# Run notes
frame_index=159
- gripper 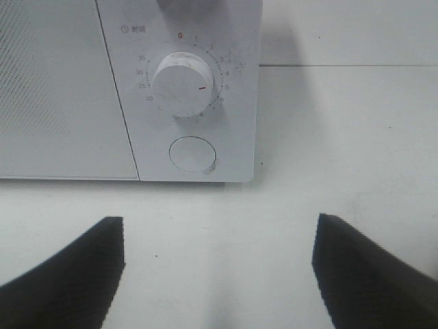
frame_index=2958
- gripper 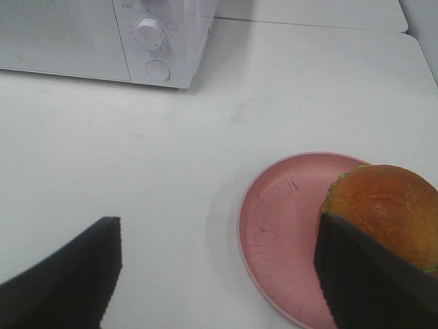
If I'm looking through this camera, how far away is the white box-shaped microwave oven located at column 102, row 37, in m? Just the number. 0.475
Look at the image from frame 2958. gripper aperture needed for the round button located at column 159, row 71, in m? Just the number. 0.035
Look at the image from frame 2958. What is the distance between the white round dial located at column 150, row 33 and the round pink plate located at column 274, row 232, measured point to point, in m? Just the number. 0.290
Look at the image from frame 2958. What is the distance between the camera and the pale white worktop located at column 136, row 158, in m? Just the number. 0.454
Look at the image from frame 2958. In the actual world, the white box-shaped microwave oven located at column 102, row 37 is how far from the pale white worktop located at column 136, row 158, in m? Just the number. 0.175
